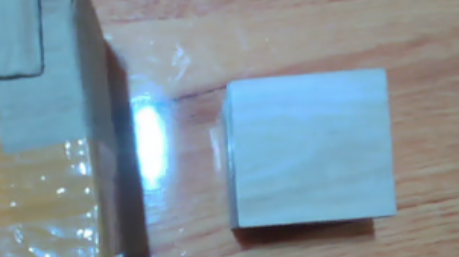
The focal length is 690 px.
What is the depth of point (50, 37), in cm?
21.4
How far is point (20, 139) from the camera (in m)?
0.212
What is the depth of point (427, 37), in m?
0.326
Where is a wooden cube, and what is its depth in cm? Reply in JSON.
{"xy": [309, 128], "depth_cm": 26.5}
